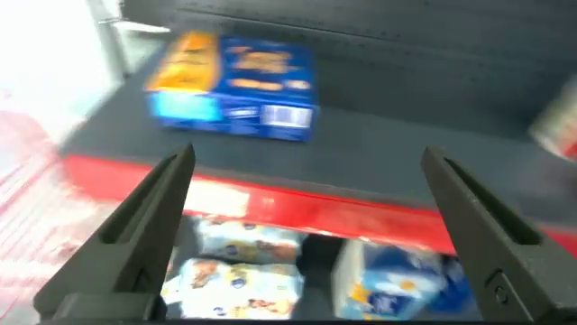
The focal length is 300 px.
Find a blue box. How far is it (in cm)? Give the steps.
Pixel: (231, 86)
Edges: (154, 75), (315, 95)
Apparent size = sqrt((315 - 154)^2 + (95 - 75)^2) = 162 px
True size ≈ 16.2 cm
Depth = focal length * true size / apparent size = 300 * 16.2 / 162 = 30.0 cm
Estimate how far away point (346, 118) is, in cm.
36.8
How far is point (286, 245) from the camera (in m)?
0.598
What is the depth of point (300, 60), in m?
0.348
